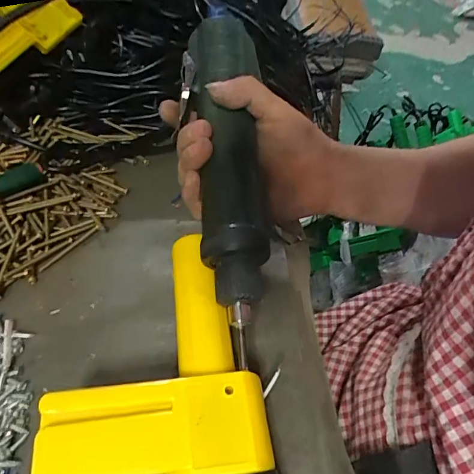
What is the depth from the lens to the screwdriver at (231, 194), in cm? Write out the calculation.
Opposite edges: (218, 15), (239, 334)
True size parallel to the image plane ≈ 21.1 cm
Apparent size = √((239 − 218)² + (334 − 15)²) = 320 px
Focal length ≈ 400 px
Distance = focal length × true size ÷ apparent size = 400 × 21.1 ÷ 320 = 26.4 cm
